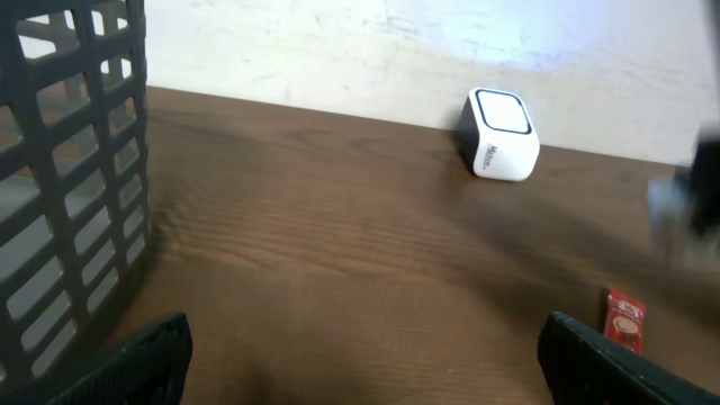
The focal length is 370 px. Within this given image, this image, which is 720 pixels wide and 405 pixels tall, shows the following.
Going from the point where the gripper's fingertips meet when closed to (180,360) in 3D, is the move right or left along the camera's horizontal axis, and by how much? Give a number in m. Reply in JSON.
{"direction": "left", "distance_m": 0.048}

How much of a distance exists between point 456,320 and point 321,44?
431 millimetres

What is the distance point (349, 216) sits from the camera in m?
0.386

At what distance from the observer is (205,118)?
1.658 feet

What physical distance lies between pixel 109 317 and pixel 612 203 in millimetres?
596

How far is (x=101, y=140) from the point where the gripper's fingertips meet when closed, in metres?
0.155

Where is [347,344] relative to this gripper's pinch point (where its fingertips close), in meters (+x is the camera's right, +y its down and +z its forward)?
(-0.011, 0.068, 0.168)

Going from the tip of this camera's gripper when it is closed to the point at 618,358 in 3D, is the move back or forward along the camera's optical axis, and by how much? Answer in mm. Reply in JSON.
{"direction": "back", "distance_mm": 27}

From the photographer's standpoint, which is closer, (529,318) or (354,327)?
(354,327)

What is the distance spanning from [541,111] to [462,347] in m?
0.481

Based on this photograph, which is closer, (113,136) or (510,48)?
(113,136)

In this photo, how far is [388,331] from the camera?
27.8cm

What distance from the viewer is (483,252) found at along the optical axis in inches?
14.79

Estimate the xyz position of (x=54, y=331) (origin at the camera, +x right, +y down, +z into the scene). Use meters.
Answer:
(-0.147, 0.061, 0.173)

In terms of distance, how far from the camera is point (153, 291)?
10.61 inches

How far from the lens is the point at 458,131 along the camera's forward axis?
0.589m

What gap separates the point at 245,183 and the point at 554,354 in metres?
0.362

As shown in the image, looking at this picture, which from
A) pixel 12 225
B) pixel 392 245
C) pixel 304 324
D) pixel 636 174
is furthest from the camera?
pixel 636 174

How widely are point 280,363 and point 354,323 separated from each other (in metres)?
0.063

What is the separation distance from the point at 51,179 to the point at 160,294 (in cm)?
14.9

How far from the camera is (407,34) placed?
53.5 cm

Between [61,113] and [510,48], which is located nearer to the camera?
[61,113]

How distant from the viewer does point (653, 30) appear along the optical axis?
545 mm

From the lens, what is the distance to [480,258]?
1.208 ft

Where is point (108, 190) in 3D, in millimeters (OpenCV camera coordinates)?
(-130, -7, 185)

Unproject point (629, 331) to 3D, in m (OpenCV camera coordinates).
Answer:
(0.235, 0.113, 0.318)

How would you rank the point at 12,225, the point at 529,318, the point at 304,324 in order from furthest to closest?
1. the point at 529,318
2. the point at 304,324
3. the point at 12,225
